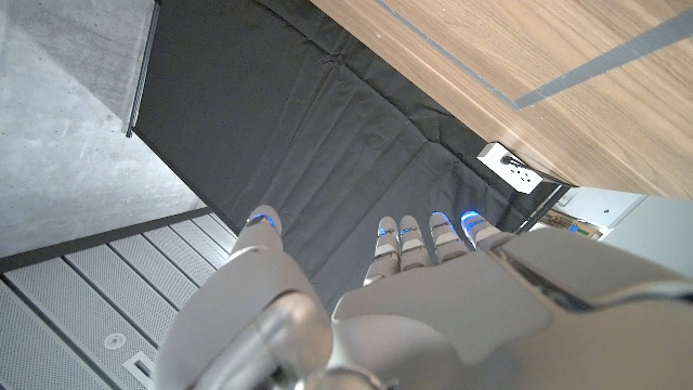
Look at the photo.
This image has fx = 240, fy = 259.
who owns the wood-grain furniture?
Can't tell who owns it from a photo.
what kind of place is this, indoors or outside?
Looks like an indoor space.
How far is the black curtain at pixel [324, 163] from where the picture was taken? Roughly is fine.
Roughly 900 mm.
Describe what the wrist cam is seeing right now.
A grey robotic hand with blue-lit fingertips reaches in from the bottom of the frame. Behind it there's a large sheet of black fabric, with a wood-grain surface at the upper right and a concrete-look surface at the left. Perforated grey panels fill the lower left.
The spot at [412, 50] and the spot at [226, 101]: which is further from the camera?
The spot at [226, 101] is more distant.
